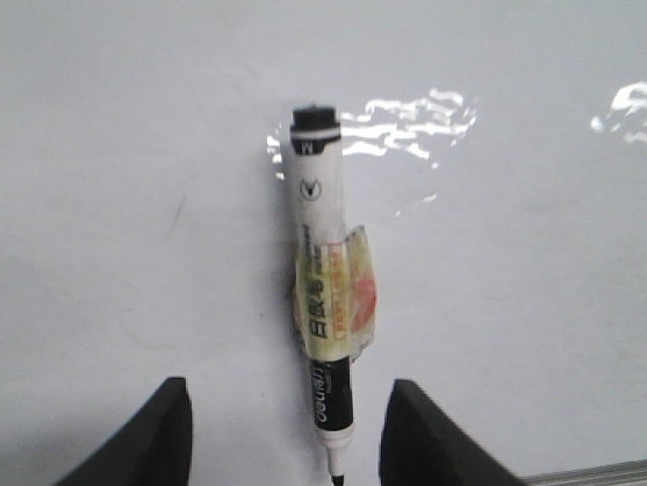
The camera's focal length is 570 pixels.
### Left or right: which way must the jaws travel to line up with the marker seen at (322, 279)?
right

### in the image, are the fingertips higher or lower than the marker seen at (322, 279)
lower

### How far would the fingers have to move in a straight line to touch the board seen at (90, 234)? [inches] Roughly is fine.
approximately 4 in

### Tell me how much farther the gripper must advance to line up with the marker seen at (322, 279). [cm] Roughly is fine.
approximately 7 cm

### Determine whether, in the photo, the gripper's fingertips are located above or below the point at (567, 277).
below

